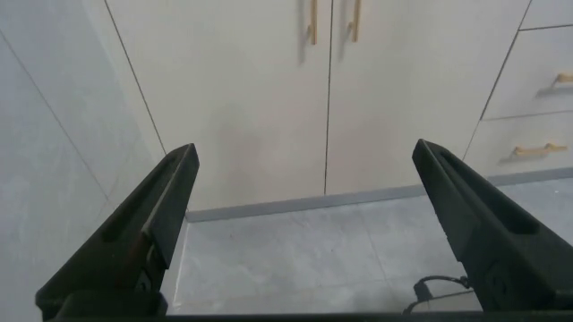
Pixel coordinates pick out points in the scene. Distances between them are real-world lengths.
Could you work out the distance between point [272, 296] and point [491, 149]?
76 cm or so.

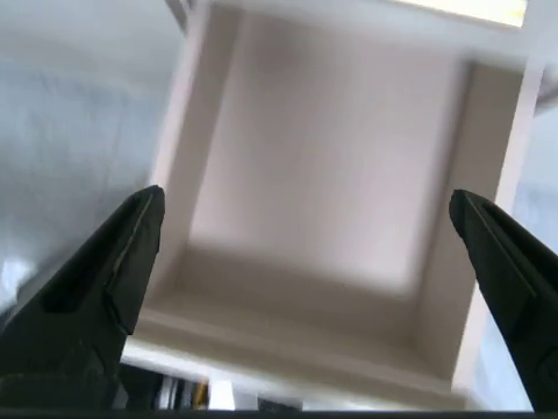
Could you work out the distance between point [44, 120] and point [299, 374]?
91 cm or so.

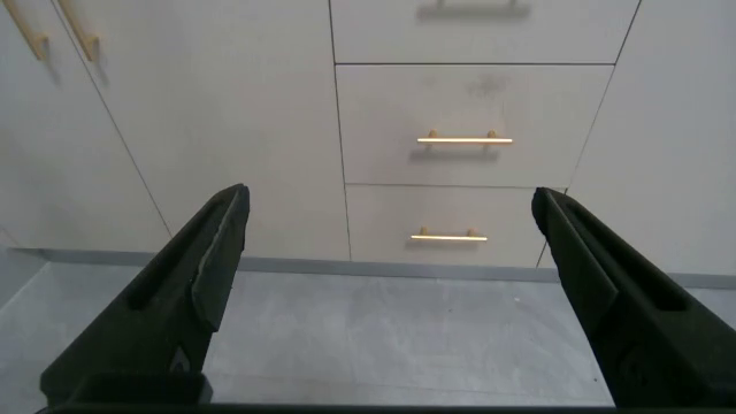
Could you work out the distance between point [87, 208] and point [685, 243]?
128 cm or so.

